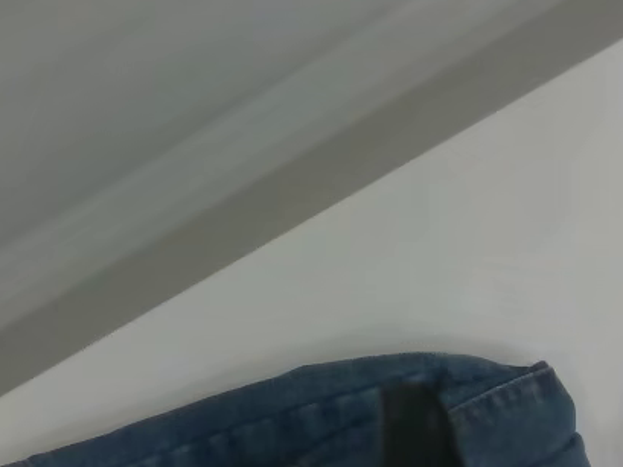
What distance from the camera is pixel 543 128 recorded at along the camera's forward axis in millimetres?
527

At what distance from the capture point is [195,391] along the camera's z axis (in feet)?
1.549

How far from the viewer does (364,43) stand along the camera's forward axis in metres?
0.493

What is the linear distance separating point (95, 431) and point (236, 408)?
0.074m

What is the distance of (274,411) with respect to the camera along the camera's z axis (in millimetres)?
461

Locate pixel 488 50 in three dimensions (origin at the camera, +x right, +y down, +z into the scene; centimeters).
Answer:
(10.5, -10.9, 56.8)

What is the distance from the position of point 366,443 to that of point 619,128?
22.7 cm

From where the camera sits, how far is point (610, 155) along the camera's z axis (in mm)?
523

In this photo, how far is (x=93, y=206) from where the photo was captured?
47.4cm

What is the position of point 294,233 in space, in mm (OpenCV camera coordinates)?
(-9, 0, 502)

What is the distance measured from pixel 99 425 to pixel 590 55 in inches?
13.53

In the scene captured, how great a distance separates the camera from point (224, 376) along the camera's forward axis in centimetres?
47.5

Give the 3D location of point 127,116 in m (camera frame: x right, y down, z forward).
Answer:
(-0.086, -0.055, 0.435)

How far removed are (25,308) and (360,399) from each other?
19.8cm

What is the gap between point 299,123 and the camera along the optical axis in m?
0.528

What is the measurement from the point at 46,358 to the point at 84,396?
1.43 inches

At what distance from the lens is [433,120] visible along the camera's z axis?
0.546 metres

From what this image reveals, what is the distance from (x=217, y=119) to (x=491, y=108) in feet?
0.531
